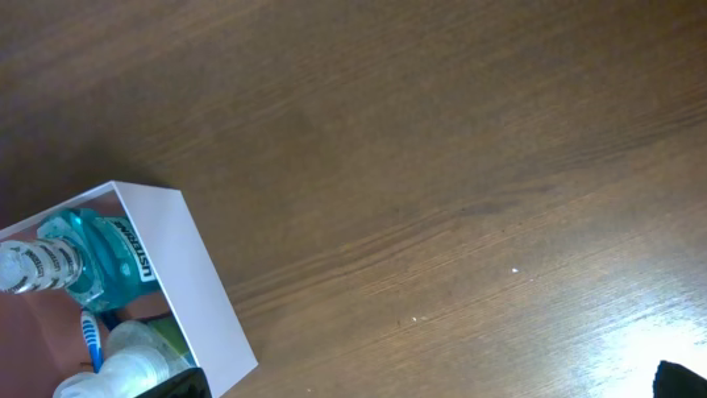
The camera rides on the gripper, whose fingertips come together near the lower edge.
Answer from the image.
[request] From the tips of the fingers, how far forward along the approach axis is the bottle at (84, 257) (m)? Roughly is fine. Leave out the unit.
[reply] 0.18
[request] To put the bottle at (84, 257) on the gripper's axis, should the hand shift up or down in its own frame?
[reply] down
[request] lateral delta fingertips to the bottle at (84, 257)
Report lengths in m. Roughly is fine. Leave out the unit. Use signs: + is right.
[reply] -0.22
